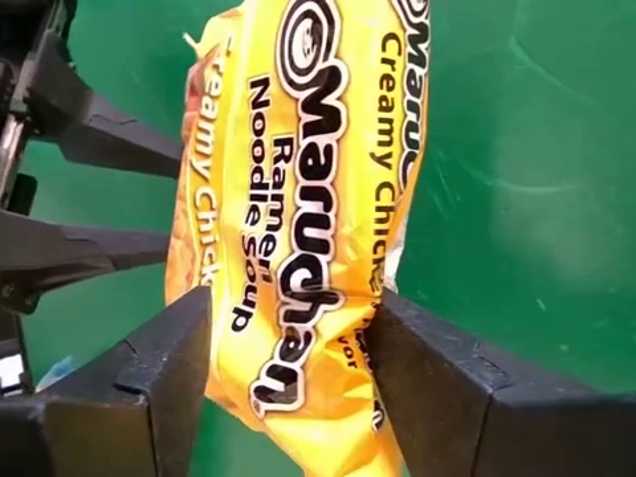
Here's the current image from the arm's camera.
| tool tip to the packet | 5.3 cm |
